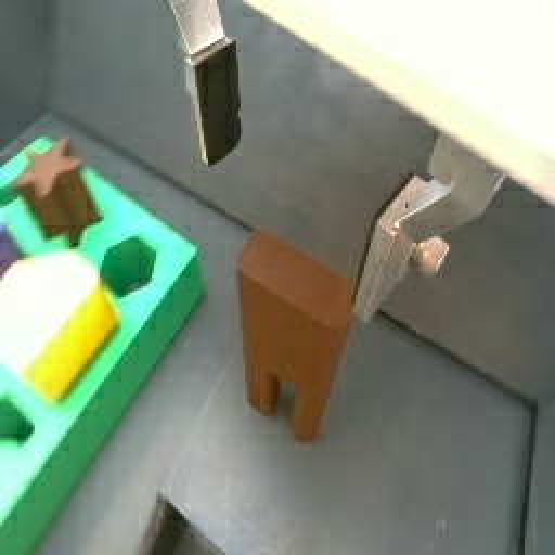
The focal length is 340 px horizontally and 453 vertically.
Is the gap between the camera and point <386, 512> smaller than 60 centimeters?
yes

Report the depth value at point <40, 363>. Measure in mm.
211 millimeters

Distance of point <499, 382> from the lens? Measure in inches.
11.8 inches

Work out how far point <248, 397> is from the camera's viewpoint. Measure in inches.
11.3 inches

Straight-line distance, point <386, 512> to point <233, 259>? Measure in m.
0.227 meters

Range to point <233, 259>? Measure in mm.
366 millimeters

